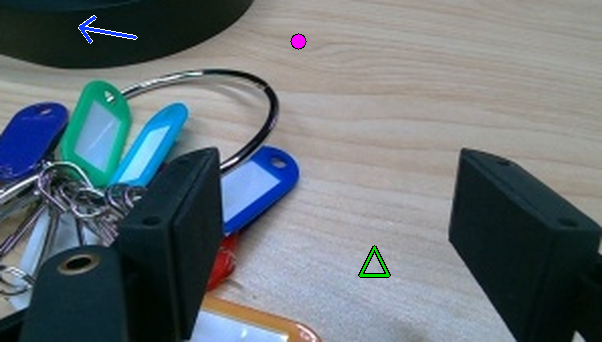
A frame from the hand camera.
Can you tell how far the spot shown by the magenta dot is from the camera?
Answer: 0.22m
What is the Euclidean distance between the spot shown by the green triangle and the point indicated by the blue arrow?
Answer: 0.16m
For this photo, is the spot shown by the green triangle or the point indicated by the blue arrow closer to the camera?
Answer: The spot shown by the green triangle
